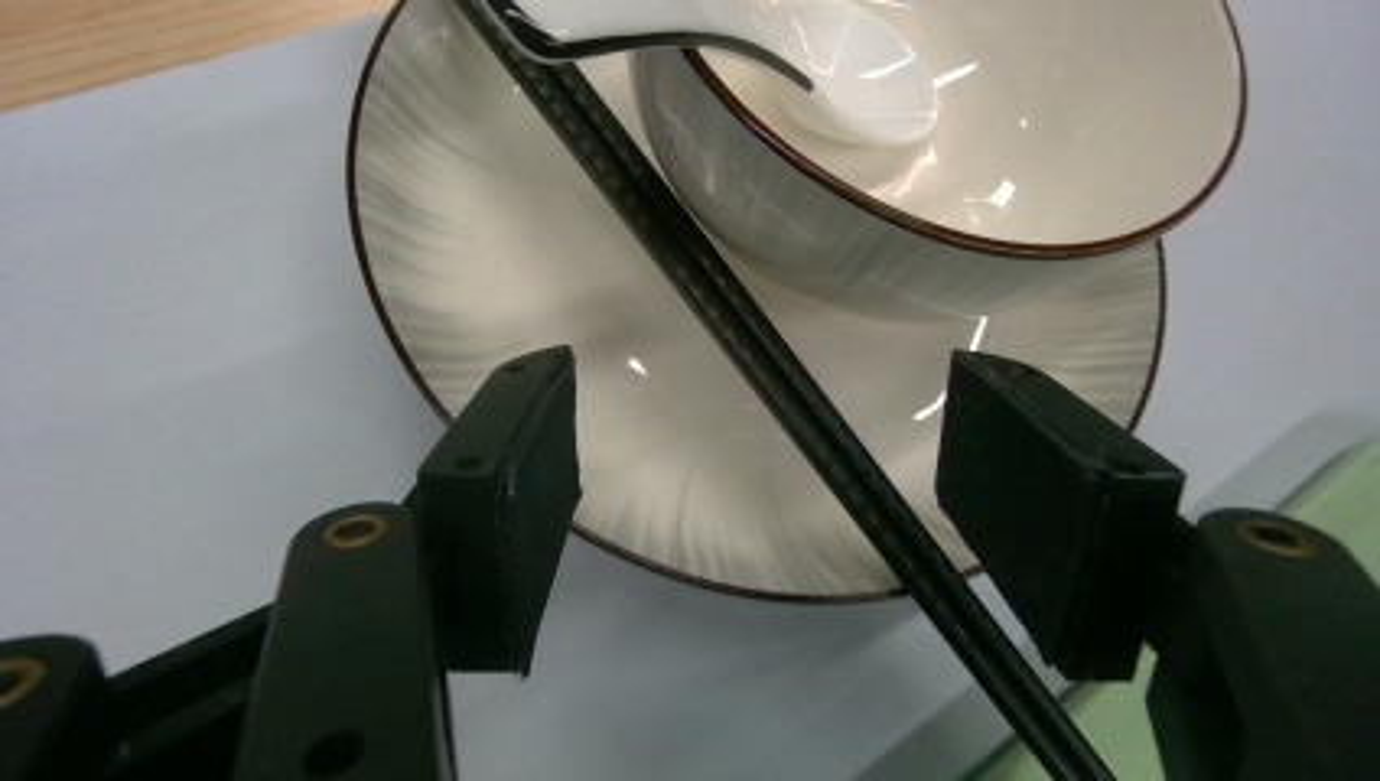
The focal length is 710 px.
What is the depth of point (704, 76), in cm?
10.2
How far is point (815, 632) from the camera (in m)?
0.156
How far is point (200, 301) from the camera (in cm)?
15.3
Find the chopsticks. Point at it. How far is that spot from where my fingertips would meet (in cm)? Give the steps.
Where the fingertips would meet: at (753, 403), depth ~ 11.2 cm
Chopsticks: at (779, 372), depth ~ 13.1 cm
Forward = object depth - fingertip depth = 13.1 - 11.2 = 1.9 cm
Right of the fingertips ~ 0.7 cm
Down from the fingertips ~ -0.5 cm
Total distance = sqrt(forward**2 + right**2 + down**2) = sqrt(1.9**2 + 0.7**2 + (-0.5)**2) = 2.1 cm
